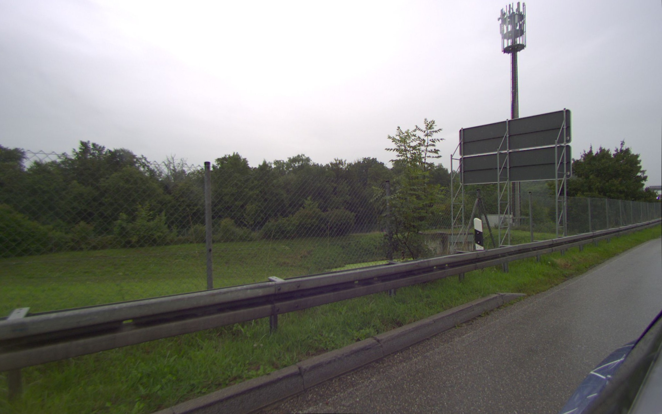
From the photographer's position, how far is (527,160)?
1419cm

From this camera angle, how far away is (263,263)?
135ft

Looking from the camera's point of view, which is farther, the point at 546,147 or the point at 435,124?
the point at 546,147

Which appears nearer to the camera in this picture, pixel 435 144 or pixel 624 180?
pixel 435 144

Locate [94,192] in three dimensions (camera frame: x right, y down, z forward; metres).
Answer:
(-34.73, -1.49, 51.31)

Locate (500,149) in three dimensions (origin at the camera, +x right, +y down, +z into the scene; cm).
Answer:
(759, -222, 1492)

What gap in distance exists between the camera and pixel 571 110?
13032 mm

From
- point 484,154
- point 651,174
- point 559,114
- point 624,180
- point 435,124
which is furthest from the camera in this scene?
point 624,180

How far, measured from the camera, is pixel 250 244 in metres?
44.3

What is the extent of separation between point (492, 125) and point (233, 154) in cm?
5469

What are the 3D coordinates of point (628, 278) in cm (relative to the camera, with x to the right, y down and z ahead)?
(639, 153, 725)

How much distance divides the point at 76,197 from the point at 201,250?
82.0 feet

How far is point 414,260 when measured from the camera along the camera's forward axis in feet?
161

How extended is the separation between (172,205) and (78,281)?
1176 inches

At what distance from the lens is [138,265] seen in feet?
112

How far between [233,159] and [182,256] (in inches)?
1094

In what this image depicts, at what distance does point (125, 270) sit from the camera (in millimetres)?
32852

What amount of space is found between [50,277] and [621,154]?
50885mm

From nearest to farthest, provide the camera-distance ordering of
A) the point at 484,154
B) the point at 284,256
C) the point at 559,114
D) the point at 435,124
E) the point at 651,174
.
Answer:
1. the point at 435,124
2. the point at 559,114
3. the point at 484,154
4. the point at 651,174
5. the point at 284,256

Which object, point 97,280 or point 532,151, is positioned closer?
point 532,151

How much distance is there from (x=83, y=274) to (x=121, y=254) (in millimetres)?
4259

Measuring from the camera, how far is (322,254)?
4665 cm

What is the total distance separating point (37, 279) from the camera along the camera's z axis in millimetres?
27924
